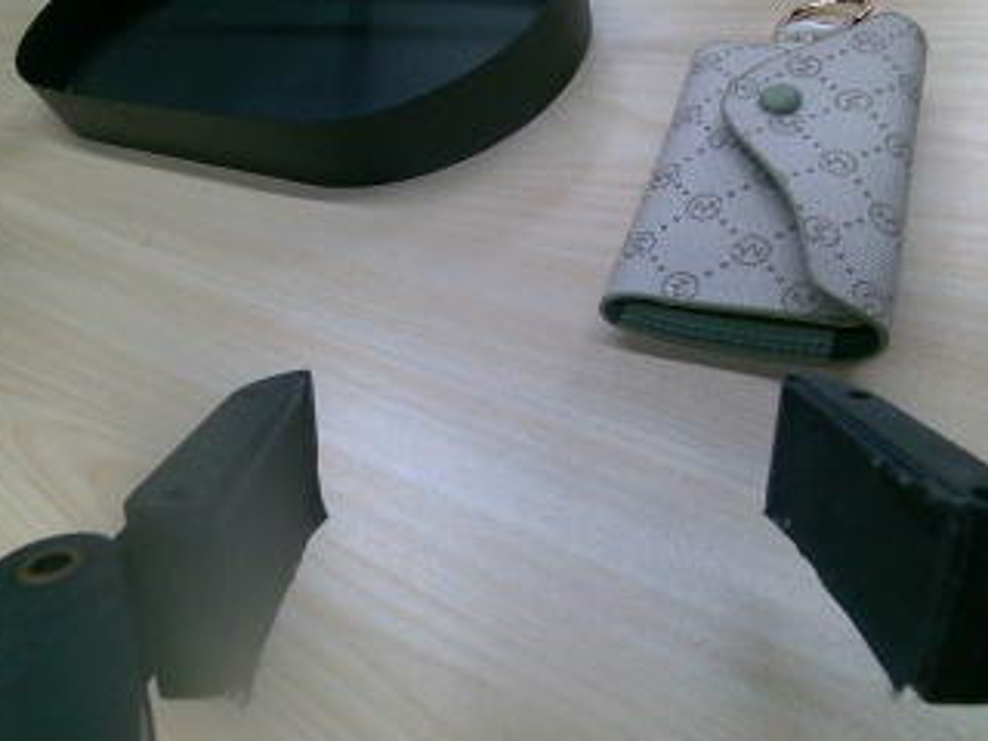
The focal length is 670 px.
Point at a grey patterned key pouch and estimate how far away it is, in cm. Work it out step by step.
Position in the image: (754, 273)
Edges: (658, 161), (906, 196)
Apparent span = √((906 - 658)² + (196 - 161)²) = 250 px
Real span ≈ 6.0 cm
Distance = focal length × real span / apparent span = 670 × 6.0 / 250 = 16.1 cm
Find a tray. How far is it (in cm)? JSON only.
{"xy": [310, 91], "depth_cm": 28.6}
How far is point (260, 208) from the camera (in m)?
0.251
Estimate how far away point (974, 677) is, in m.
0.069
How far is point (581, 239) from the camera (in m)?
0.202
